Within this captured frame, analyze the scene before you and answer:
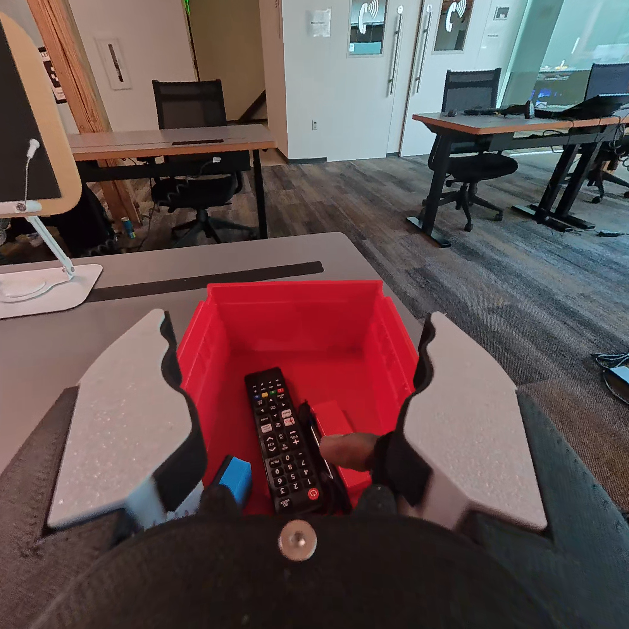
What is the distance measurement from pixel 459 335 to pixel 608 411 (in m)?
1.573

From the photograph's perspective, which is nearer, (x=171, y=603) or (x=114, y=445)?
(x=171, y=603)

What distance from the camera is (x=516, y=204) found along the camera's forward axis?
120.32 inches

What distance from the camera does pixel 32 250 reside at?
2145 millimetres

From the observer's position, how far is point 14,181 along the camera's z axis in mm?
424

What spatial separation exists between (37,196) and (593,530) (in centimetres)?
62.9

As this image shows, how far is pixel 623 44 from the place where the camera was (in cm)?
410.0

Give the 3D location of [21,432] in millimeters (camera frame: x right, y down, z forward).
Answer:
(-321, 129, 318)

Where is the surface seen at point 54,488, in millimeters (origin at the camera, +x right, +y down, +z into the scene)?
(-50, 34, 56)

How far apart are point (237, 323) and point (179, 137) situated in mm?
1794

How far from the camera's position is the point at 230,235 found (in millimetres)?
2465

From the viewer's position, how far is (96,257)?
655 millimetres

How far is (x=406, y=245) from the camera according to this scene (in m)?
2.391

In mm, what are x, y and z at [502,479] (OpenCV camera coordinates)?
(38, 33, 64)

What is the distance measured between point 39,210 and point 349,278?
501mm

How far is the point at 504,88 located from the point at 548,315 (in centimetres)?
451.2

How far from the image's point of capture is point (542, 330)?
1.604 metres

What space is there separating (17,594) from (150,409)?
0.120 feet

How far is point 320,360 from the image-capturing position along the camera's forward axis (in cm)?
41.5
